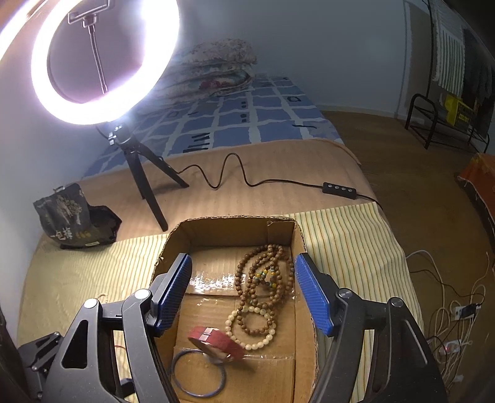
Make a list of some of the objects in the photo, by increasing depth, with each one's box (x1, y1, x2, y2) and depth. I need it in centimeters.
- red tape roll: [188, 326, 244, 361], 14.7 cm
- cardboard box: [154, 217, 317, 403], 16.4 cm
- brown wooden bead necklace: [225, 244, 294, 350], 21.9 cm
- black inline remote control: [322, 182, 357, 199], 33.0 cm

